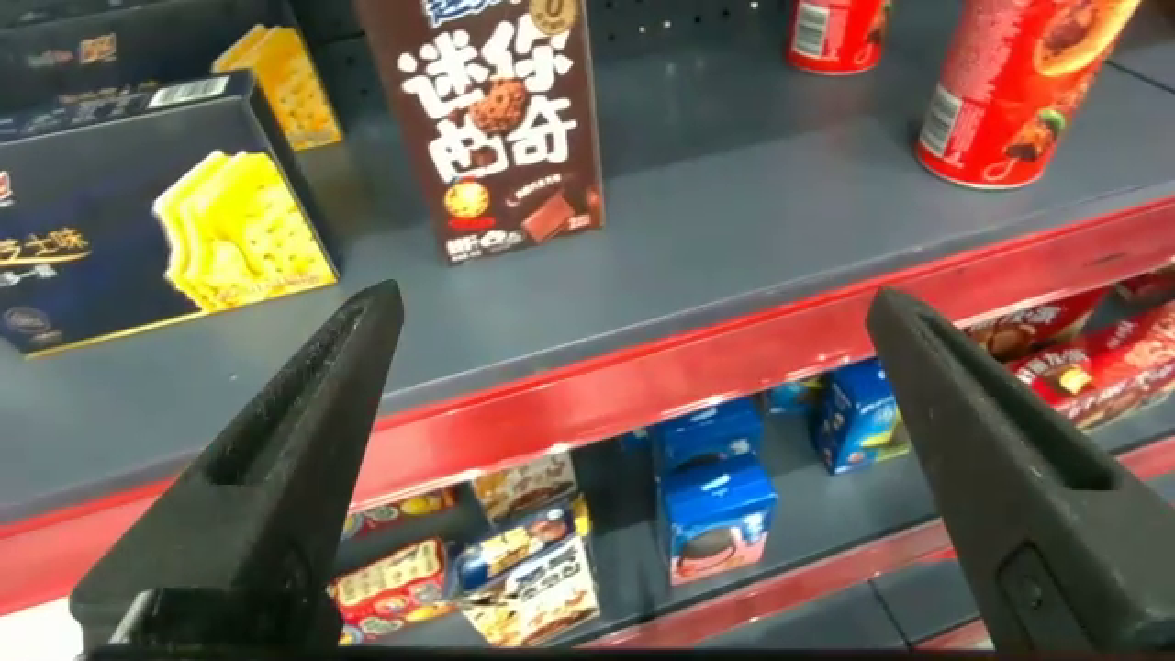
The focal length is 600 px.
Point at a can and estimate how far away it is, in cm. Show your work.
Pixel: (1030, 44)
Edge pixels: (953, 41), (1077, 109)
Size in the image = √((1077 - 953)² + (109 - 41)²) = 141 px
Physical size ≈ 6.9 cm
Distance = focal length × physical size / size in the image = 600 × 6.9 / 141 = 29.4 cm
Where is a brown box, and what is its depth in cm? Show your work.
Pixel: (483, 63)
Edge pixels: (404, 132), (594, 113)
Size in the image = √((594 - 404)² + (132 - 113)²) = 191 px
Physical size ≈ 8.8 cm
Distance = focal length × physical size / size in the image = 600 × 8.8 / 191 = 27.6 cm
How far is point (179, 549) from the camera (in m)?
0.069
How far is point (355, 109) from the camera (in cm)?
43.9
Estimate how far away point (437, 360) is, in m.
0.271
